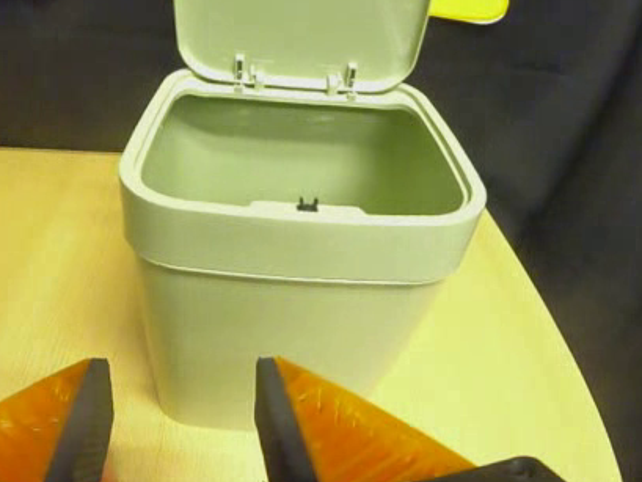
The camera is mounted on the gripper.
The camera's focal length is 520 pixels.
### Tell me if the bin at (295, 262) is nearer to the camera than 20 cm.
No

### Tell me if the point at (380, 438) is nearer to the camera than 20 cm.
Yes

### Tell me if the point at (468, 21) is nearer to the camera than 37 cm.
No

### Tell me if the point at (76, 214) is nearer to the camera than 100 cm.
Yes

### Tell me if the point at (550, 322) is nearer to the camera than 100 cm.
Yes

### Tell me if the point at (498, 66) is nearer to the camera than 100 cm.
Yes

